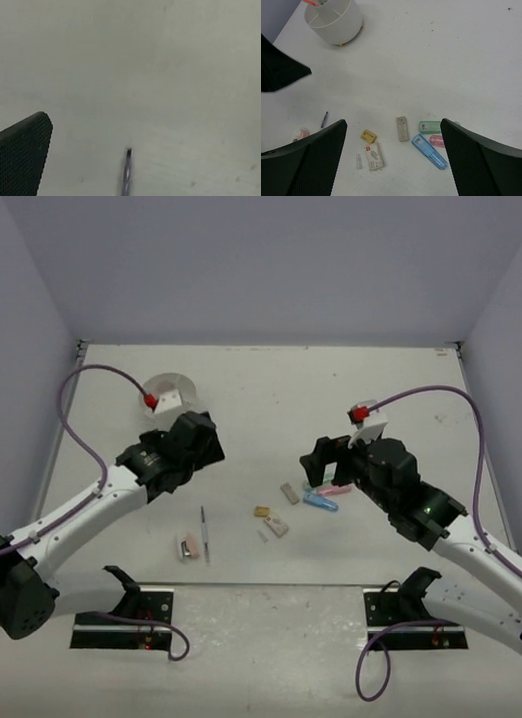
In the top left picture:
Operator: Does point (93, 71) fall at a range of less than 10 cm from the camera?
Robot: No.
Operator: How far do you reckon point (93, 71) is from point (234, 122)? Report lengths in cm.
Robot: 11.6
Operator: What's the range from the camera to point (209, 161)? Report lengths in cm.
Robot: 29.5
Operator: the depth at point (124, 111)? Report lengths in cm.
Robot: 29.0
